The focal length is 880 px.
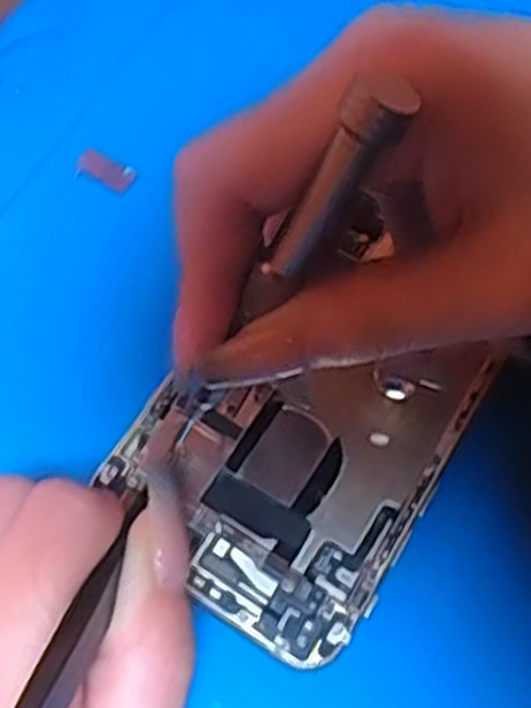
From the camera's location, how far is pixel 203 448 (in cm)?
20.8

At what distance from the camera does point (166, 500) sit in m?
0.171

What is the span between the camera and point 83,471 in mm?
209

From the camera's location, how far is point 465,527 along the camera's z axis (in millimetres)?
204

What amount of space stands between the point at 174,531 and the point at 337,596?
4.8cm

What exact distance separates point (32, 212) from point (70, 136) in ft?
0.092

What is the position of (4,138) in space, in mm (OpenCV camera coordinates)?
(-76, -63, 250)

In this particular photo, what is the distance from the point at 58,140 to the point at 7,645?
0.499ft

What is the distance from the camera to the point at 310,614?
195mm

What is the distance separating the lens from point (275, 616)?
0.195m

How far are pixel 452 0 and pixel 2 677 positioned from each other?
237 millimetres

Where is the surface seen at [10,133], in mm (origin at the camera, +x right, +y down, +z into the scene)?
(-75, -64, 250)

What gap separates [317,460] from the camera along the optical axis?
214 millimetres

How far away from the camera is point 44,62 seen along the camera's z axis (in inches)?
10.28

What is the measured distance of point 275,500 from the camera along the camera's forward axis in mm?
207

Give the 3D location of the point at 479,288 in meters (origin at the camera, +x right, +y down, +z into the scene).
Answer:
(0.038, -0.012, 0.155)
